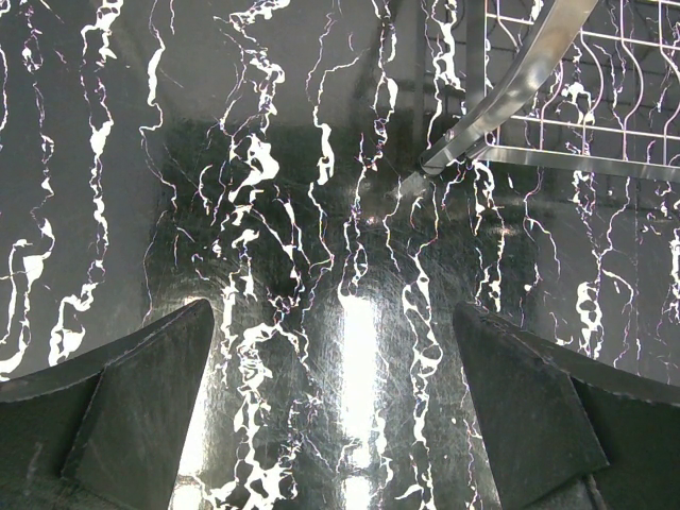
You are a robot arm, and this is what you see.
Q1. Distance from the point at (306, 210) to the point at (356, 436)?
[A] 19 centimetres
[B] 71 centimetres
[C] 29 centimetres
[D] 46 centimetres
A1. [A]

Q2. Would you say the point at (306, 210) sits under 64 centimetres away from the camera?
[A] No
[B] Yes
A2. [B]

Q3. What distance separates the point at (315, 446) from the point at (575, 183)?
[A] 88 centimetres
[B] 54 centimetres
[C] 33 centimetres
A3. [C]

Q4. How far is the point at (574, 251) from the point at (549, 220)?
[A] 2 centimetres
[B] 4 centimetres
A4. [B]

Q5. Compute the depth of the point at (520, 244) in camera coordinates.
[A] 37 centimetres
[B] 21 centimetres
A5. [A]

